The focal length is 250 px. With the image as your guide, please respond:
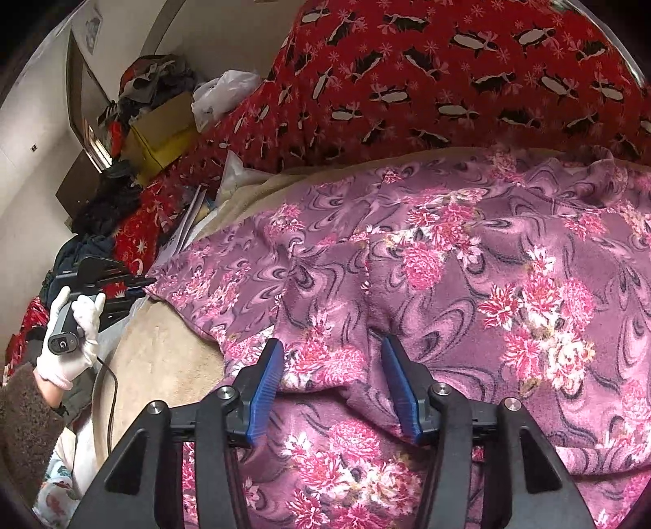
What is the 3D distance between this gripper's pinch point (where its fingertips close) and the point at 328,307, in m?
0.021

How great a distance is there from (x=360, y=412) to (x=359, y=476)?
0.027 m

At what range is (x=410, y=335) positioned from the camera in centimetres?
10.3

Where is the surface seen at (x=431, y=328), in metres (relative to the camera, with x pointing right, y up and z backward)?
(0.044, -0.022, -0.100)

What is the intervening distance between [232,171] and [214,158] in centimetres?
10.4

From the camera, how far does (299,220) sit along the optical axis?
216 millimetres

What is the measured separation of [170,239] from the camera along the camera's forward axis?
561 mm

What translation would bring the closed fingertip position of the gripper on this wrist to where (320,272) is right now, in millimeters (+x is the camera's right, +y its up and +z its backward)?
(-6, 40, -20)

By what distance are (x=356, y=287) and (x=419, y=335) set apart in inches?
1.67

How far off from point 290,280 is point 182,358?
0.131 metres

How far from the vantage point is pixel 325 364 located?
0.357 feet

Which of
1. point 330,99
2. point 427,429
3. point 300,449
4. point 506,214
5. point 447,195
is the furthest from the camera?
point 330,99

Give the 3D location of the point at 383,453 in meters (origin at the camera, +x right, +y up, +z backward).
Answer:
(0.020, -0.064, -0.074)

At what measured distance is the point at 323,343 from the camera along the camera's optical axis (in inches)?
4.64

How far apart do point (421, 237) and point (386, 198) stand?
5.9cm

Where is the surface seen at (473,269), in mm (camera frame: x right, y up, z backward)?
(69, 5, -106)

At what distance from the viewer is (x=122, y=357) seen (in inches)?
9.88

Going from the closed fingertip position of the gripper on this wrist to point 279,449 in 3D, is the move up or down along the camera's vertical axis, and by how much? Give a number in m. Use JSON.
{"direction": "down", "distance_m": 0.038}

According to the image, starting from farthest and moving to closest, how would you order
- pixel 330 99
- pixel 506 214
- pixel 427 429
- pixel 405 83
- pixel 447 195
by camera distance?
pixel 330 99, pixel 405 83, pixel 447 195, pixel 506 214, pixel 427 429

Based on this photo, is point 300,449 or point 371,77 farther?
point 371,77

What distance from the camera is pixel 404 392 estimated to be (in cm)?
7.8

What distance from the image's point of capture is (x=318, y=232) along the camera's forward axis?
192mm

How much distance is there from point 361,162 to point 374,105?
9.9 centimetres

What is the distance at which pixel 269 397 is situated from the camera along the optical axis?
0.289 feet

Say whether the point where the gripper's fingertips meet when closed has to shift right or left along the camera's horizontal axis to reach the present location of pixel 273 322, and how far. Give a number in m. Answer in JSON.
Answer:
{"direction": "left", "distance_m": 0.035}

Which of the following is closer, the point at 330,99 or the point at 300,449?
the point at 300,449
